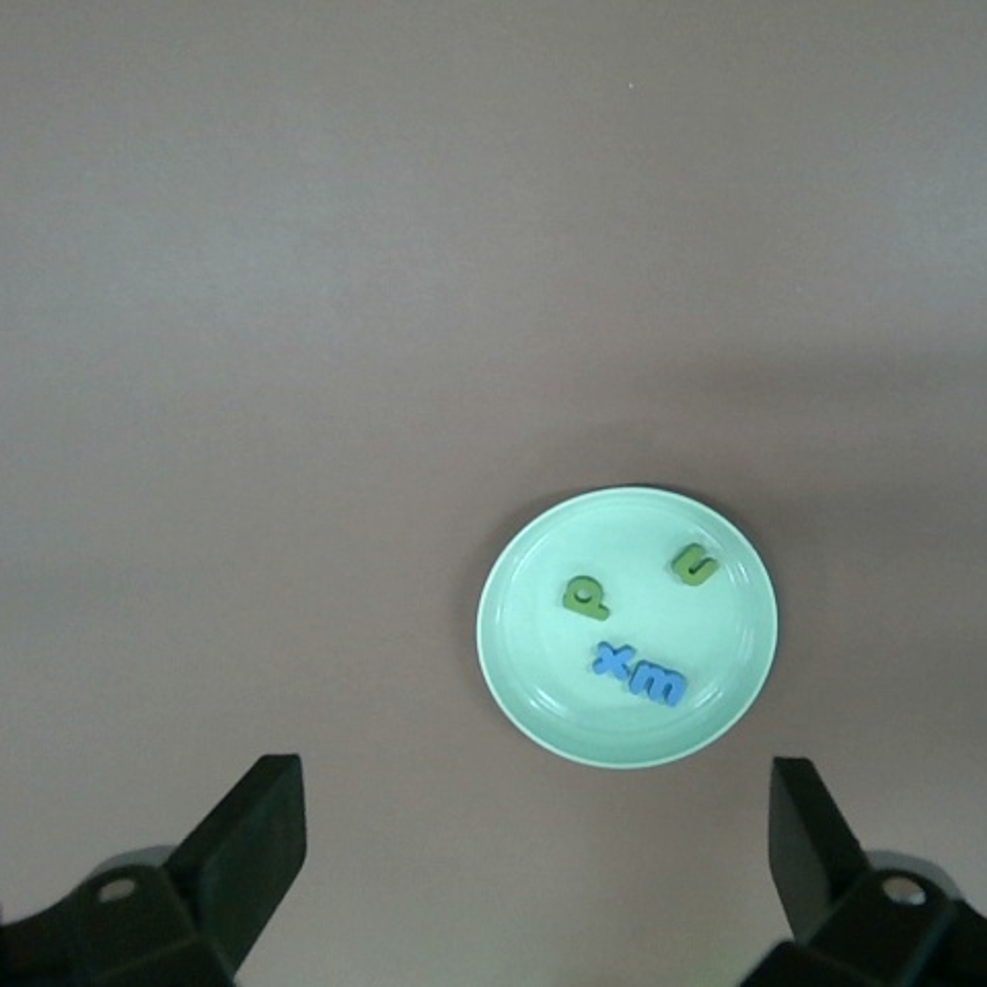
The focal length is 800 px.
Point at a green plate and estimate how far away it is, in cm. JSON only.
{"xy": [628, 611], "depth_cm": 55.0}
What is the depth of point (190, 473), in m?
0.52
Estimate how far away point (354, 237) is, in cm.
49.0
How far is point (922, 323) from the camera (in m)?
0.51
